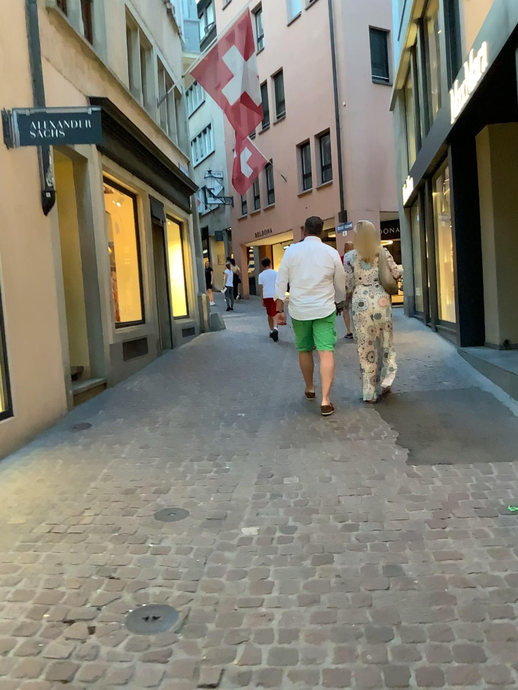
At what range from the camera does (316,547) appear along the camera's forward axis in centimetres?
271

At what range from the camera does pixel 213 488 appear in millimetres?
3580

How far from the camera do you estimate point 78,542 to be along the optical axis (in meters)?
2.93

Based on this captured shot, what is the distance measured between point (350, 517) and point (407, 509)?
0.30 meters

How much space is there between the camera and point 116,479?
382cm

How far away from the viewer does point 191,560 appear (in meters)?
2.69

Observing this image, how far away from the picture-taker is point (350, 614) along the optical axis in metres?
2.16

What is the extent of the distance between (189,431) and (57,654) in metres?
2.88

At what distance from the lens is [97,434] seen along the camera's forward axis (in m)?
4.98

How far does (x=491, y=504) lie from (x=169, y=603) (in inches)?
67.0

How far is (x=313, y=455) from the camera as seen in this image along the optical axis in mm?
4062

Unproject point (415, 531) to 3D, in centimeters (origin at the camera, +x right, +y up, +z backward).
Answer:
(76, -93, -276)

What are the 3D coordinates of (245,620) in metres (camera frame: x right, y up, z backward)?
(-0.05, -1.09, -2.20)

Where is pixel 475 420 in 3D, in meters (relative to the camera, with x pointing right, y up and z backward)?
(1.68, -0.64, -4.44)

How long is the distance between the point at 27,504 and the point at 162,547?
115 centimetres

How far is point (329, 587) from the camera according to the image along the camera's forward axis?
2.36 meters
